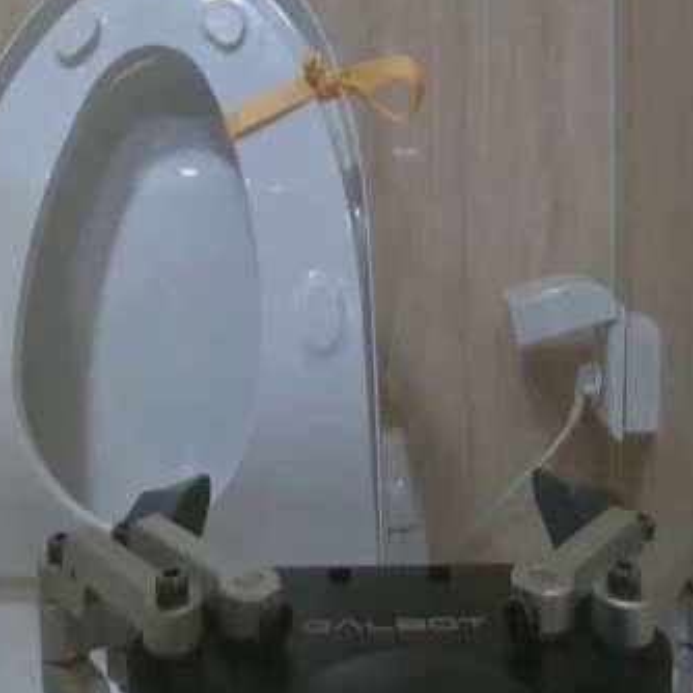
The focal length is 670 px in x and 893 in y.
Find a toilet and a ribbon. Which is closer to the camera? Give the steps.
Toilet: pixel (146, 287), depth: about 60.9 cm
Ribbon: pixel (322, 81), depth: about 54.4 cm
Comparison: 54.4 < 60.9
Closer: ribbon
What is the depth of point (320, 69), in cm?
54.2
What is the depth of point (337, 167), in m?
0.535
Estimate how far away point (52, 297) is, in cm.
57.6
